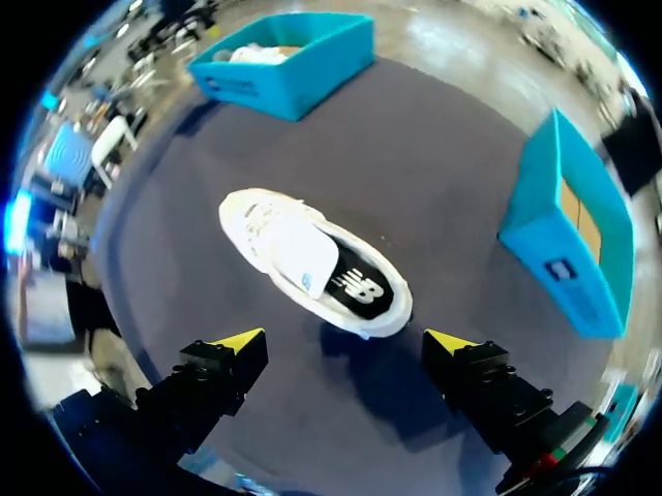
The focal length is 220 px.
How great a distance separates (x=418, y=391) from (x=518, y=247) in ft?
0.877

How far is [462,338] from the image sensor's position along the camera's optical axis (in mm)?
268

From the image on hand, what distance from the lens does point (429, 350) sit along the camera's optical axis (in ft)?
0.326

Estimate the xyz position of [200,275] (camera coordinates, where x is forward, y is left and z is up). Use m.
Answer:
(0.307, 0.245, -0.036)

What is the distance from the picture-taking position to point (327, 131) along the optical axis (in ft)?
1.130

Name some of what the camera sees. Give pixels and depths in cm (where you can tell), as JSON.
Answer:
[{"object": "tongue", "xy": [300, 249], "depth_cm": 20.6}, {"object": "dark insole", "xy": [359, 289]}]

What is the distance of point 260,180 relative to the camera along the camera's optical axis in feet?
1.092

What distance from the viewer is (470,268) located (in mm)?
287

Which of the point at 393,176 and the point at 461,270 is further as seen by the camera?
the point at 393,176

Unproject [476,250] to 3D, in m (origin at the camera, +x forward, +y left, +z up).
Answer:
(0.292, -0.200, 0.006)

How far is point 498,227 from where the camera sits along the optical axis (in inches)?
11.66

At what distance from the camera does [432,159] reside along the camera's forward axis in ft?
1.063

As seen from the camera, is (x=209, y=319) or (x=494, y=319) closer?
(x=494, y=319)

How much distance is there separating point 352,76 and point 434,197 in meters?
0.348

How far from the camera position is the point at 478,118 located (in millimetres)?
343

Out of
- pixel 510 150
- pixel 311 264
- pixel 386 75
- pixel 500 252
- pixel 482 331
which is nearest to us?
pixel 311 264

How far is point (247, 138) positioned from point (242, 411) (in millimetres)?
497

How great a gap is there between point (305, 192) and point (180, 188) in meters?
0.291
